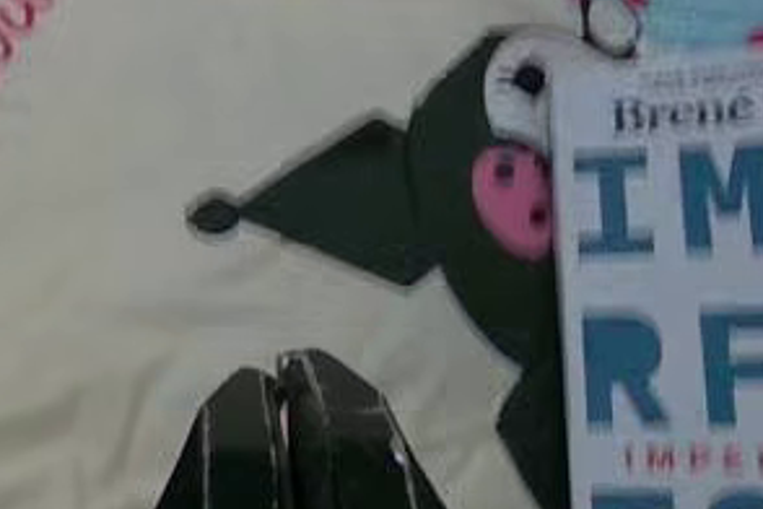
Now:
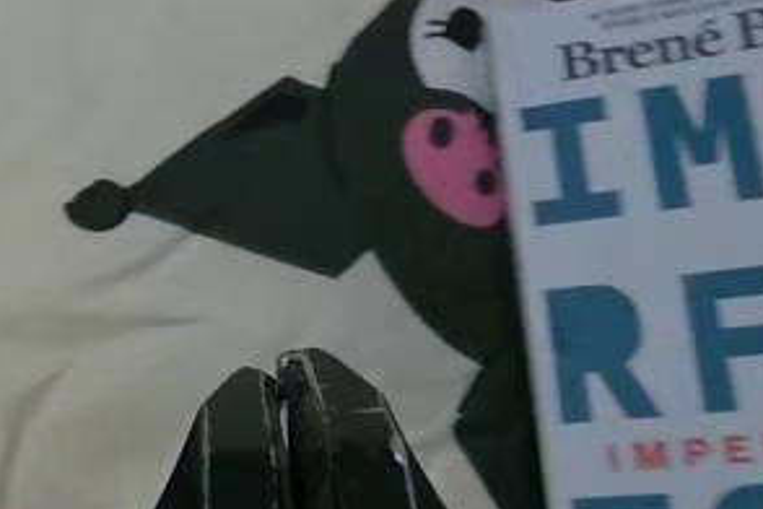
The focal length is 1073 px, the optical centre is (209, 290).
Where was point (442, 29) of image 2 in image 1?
[511, 76]
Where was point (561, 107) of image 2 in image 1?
[609, 155]
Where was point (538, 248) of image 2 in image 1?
[579, 276]
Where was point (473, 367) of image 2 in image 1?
[517, 373]
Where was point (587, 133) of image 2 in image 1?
[629, 180]
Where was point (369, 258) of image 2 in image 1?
[436, 274]
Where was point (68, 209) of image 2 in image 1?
[186, 214]
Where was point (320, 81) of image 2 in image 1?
[404, 119]
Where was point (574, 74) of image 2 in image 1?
[623, 126]
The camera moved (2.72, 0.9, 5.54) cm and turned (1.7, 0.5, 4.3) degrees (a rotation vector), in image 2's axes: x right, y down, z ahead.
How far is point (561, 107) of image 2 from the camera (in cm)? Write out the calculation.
Same point in image 1: (609, 155)
Lens distortion: small
Without the rotation = (609, 155) rotated by (-1.7, -0.5, -4.3) degrees = (587, 159)
Parallax in y = 159 - 107 = 52 px
Pixels from centre = 159 - 290 = -131 px
Depth = (focal length · move down - pixels from centre · move ahead) / parallax = (1073 · 0.9 - (-131) · 5.54) / 52 = (965.7 - (-725.74)) / 52 = 1691.44 / 52 = 32.5 cm
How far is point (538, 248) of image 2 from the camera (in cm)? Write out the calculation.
Same point in image 1: (579, 276)
Lens distortion: small
Without the rotation = (579, 276) rotated by (-1.7, -0.5, -4.3) degrees = (568, 281)
Parallax in y = 281 - 248 = 33 px
Pixels from centre = 281 - 290 = -9 px
Depth = (focal length · move down - pixels from centre · move ahead) / parallax = (1073 · 0.9 - (-9) · 5.54) / 33 = (965.7 - (-49.86)) / 33 = 1015.56 / 33 = 30.8 cm
